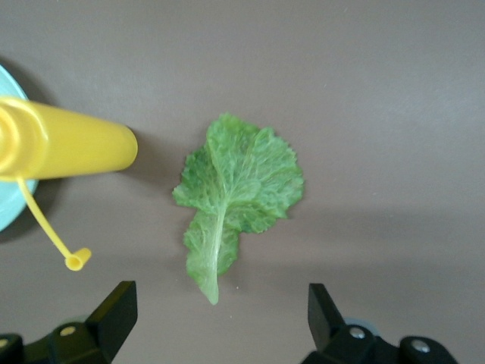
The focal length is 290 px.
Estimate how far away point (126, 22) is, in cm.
28.3
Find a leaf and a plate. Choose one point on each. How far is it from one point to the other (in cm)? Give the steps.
Leaf: at (243, 178), depth ≈ 28.0 cm
Plate: at (12, 202), depth ≈ 28.5 cm
Difference in the image plane ≈ 22.8 cm
Depth difference = 28.5 − 28.0 = 0.5 cm
Distance = √(difference in the image plane² + depth difference²) = √(22.8² + 0.5²) = 22.8 cm
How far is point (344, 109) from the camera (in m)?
0.288
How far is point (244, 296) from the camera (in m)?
0.310
